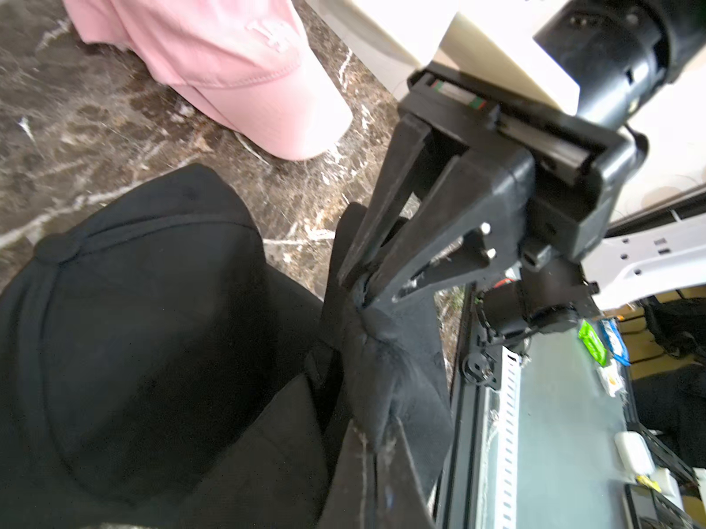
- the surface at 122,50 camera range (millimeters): 277
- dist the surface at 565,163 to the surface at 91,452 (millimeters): 223
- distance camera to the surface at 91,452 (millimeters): 141
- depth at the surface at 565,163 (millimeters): 95
